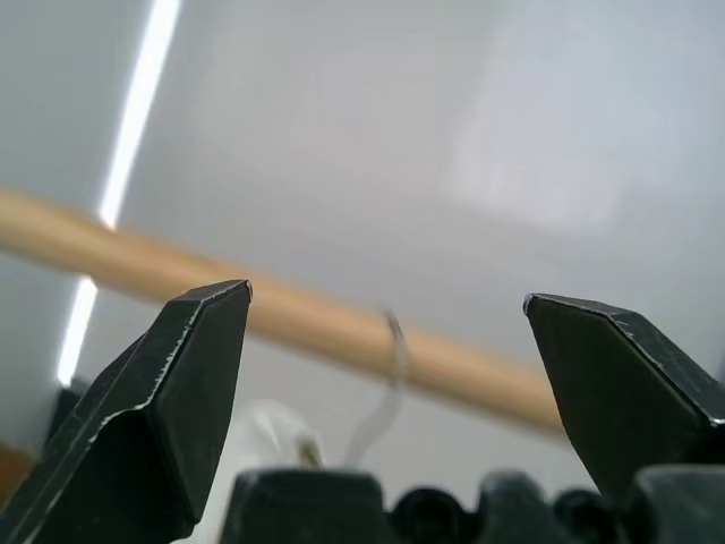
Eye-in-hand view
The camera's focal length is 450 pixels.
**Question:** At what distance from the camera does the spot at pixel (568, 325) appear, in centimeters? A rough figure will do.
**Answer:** 9

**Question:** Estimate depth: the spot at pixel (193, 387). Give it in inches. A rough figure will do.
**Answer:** 3

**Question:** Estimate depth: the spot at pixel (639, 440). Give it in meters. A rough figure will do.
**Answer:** 0.07

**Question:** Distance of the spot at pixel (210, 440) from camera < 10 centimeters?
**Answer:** Yes.

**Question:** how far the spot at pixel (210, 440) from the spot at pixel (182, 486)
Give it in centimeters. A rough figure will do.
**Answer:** 1

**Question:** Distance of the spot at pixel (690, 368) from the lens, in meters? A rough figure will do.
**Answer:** 0.07

